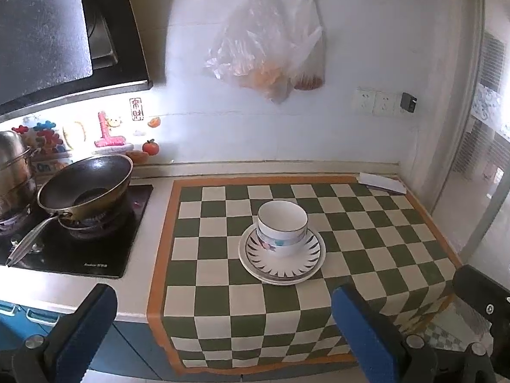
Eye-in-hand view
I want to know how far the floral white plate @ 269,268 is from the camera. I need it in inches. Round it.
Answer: That's 22 in.
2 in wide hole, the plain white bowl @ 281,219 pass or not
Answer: no
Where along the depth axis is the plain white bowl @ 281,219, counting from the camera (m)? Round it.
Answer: That's 0.56 m.
